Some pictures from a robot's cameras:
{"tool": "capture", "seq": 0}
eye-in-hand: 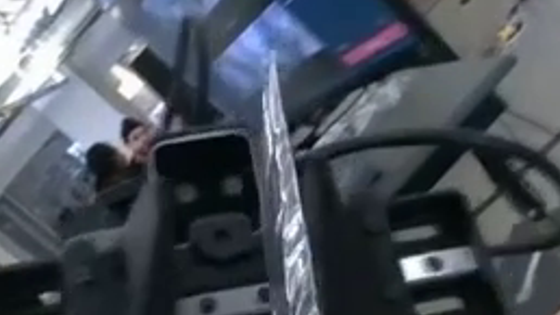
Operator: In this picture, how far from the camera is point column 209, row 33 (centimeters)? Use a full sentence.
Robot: The camera is separated from point column 209, row 33 by 115.5 cm.
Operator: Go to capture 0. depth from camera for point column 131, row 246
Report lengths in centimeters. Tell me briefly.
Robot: The depth of point column 131, row 246 is 20.3 cm.
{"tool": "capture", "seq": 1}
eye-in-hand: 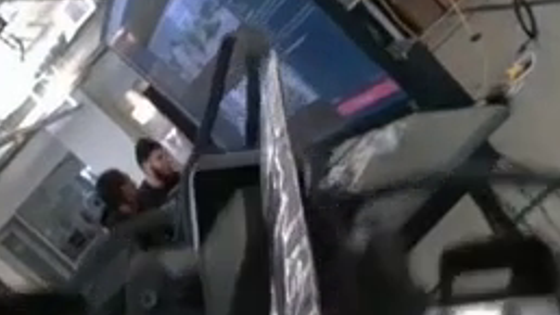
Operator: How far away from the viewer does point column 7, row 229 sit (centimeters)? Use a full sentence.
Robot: Measured from the camera, point column 7, row 229 is 453.2 cm away.
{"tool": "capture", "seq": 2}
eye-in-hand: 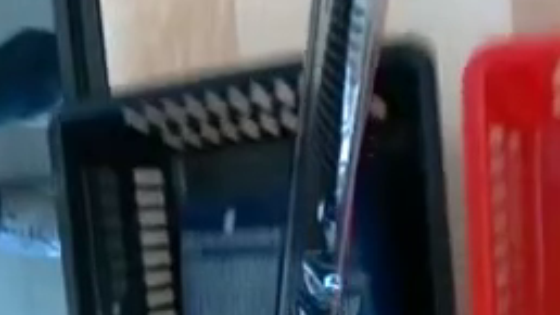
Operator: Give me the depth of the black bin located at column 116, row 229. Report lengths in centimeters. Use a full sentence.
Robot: Looking through the camera, the black bin located at column 116, row 229 is about 21.4 cm away.
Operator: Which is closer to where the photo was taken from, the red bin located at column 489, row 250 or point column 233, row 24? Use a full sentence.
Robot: Looking at the red bin located at column 489, row 250 and point column 233, row 24, what sits nearer the lens is the red bin located at column 489, row 250.
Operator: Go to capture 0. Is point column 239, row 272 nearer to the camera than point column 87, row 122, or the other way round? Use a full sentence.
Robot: In the depth comparison of point column 87, row 122 and point column 239, row 272, the closer one is point column 239, row 272.
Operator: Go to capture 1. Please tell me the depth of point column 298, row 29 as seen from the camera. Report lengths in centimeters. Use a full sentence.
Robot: The z-distance from the camera to point column 298, row 29 is 87.3 cm.
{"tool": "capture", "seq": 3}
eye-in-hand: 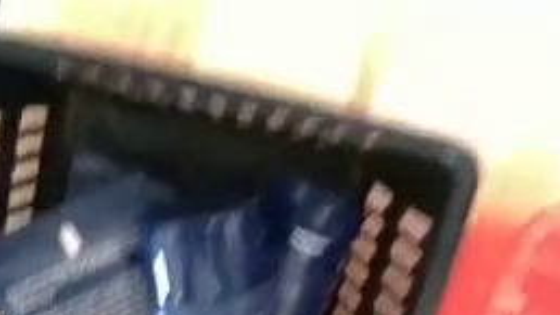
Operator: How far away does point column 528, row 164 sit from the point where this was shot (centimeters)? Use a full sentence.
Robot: From where the picture was taken, point column 528, row 164 is about 20.3 cm away.
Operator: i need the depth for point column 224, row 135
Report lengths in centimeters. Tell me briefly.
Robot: The depth at point column 224, row 135 is 19.3 cm.
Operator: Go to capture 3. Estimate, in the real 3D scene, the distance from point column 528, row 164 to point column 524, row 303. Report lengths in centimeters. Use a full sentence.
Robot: Taking depth into account, point column 528, row 164 and point column 524, row 303 are 4.0 cm apart.
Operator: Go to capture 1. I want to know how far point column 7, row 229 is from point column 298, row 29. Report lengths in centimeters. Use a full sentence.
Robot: A straight line from point column 7, row 229 to point column 298, row 29 would be 413.4 cm long.
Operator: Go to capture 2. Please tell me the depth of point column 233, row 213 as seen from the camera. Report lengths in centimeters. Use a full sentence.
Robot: The z-distance from the camera to point column 233, row 213 is 22.9 cm.
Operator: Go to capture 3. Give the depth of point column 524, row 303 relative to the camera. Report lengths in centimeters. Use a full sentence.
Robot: The distance from the camera to point column 524, row 303 is 20.3 cm.
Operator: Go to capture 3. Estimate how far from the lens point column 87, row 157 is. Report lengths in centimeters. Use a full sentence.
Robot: Point column 87, row 157 appears at a camera distance of 19.3 cm.
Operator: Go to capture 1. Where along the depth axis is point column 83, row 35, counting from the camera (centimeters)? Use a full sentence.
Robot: Judging by eye, point column 83, row 35 is 481.1 cm from the camera.
